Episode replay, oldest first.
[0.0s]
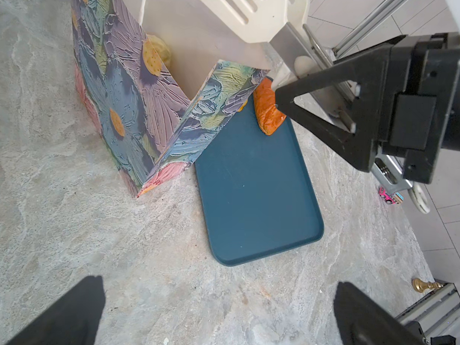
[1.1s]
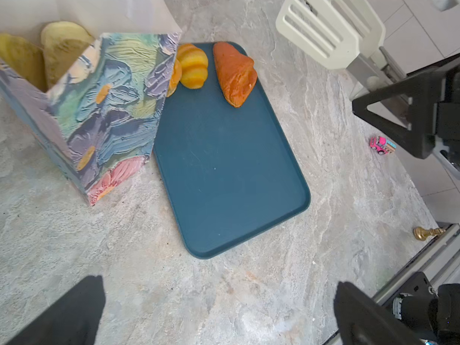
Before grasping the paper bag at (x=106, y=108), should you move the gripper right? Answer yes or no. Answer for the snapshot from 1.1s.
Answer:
No
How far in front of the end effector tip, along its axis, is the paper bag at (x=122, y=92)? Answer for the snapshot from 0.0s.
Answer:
About 0.207 m
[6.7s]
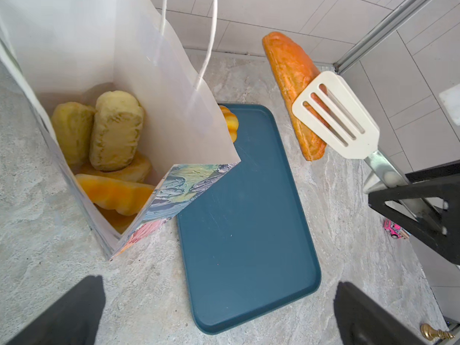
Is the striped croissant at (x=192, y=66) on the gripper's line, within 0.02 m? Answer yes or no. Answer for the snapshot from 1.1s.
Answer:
No
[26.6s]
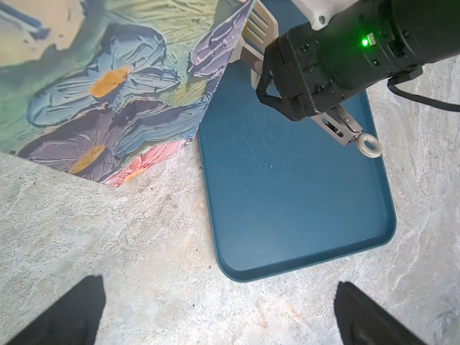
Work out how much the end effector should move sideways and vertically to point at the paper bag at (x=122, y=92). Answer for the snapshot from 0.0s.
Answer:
0.103 m left, 0.012 m up
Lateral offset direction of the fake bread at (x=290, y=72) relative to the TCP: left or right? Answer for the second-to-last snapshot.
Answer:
Right
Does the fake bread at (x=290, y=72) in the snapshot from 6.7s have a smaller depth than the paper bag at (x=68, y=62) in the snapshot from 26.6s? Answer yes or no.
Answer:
No
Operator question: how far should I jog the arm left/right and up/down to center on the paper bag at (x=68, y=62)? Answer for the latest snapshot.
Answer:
0.048 m left, 0.073 m up
